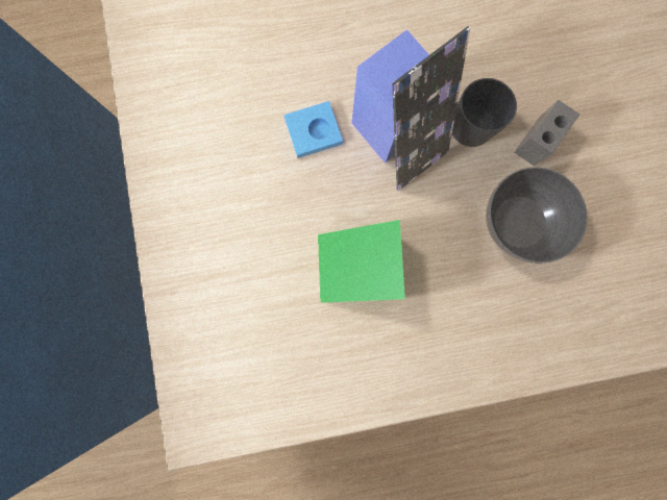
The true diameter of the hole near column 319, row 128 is 2.9 centimetres.
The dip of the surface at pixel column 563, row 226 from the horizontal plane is 57 degrees.
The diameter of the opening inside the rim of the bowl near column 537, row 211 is 11.2 centimetres.
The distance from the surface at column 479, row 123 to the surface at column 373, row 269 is 25.0 centimetres.
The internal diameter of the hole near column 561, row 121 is 1.6 centimetres.
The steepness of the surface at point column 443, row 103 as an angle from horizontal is 75 degrees.
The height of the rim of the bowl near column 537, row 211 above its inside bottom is 4.8 centimetres.
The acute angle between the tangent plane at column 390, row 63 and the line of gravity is 90 degrees.
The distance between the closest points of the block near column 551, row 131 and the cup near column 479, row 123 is 3.2 centimetres.
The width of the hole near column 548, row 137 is 1.6 centimetres.
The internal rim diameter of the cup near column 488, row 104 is 6.3 centimetres.
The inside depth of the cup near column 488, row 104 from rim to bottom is 5.6 centimetres.
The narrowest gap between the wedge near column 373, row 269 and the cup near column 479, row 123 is 14.7 centimetres.
